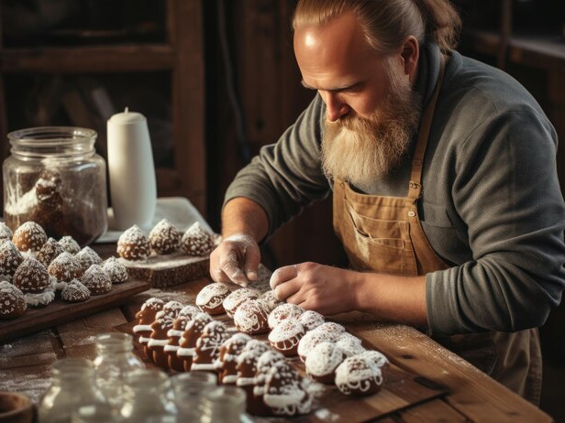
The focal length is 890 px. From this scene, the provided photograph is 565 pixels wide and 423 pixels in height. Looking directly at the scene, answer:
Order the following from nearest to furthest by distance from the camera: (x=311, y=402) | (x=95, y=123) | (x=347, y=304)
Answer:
(x=311, y=402), (x=347, y=304), (x=95, y=123)

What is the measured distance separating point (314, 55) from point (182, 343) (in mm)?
814

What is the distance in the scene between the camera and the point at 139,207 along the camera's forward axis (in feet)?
9.31

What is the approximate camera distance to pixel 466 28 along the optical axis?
14.6ft

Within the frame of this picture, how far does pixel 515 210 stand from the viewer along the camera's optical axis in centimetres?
208

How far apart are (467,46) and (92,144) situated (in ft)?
7.80

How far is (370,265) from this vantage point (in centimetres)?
253

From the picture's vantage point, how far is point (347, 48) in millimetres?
2168

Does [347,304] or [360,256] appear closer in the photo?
[347,304]

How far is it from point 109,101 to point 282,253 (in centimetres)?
121

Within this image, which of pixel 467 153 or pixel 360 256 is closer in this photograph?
pixel 467 153

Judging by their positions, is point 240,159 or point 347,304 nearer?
point 347,304

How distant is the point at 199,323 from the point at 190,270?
0.58 m

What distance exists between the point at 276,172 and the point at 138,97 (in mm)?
1533

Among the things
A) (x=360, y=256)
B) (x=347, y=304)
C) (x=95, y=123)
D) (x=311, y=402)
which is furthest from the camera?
(x=95, y=123)

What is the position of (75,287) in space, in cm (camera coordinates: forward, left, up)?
(214, 50, -18)

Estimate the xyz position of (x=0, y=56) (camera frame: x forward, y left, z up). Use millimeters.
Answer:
(3835, 1217, 671)

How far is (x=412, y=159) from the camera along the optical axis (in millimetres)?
2374

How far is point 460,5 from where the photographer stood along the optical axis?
176 inches

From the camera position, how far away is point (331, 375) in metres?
1.73

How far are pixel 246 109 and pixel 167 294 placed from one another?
2.13 metres

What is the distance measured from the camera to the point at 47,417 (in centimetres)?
144

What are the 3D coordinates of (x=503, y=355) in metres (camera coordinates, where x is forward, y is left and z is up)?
(2.43, -0.60, -0.39)
